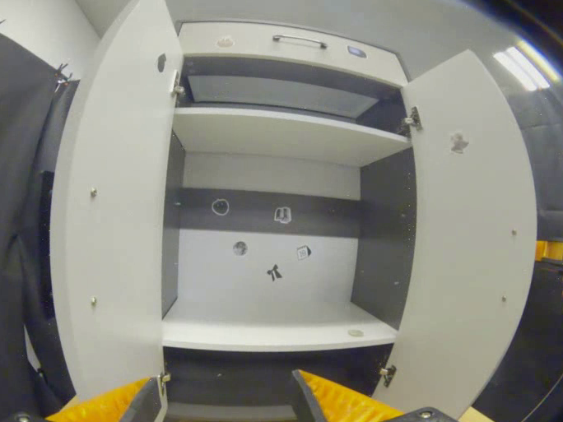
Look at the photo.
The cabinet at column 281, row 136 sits 57.7 cm from the camera.
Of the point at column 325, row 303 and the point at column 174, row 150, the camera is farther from the point at column 325, row 303.
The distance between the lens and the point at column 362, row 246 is 72.3 cm.
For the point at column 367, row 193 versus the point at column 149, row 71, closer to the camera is the point at column 149, row 71.
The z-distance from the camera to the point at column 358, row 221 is 75.3 cm.
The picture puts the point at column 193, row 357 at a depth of 59.0 cm.
